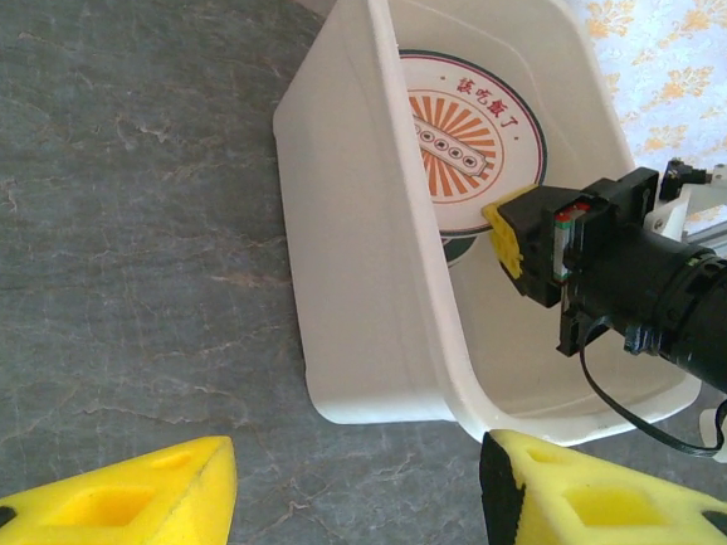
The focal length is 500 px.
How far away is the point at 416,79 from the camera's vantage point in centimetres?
39.2

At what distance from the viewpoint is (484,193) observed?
0.36 meters

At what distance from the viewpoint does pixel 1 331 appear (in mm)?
274

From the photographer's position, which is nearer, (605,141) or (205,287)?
(205,287)

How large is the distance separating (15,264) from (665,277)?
1.167ft

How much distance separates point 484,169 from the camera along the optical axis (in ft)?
1.22

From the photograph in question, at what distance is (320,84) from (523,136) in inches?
6.35

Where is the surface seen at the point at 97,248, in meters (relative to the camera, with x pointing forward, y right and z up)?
(0.317, -0.173, 0.016)

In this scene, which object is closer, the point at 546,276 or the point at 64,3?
the point at 546,276

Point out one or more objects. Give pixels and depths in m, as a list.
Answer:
- bin [359,223]: 0.298 m

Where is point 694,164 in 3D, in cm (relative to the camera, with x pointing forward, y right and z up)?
(69.3, 46.1, 15.1)

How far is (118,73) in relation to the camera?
36.5 centimetres

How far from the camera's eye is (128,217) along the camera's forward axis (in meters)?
0.34

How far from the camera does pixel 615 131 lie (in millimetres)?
378

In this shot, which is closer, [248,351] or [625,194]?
[625,194]

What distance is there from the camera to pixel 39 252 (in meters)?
0.30

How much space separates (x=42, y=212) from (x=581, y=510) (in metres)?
0.34

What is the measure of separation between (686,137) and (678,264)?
52.3 centimetres
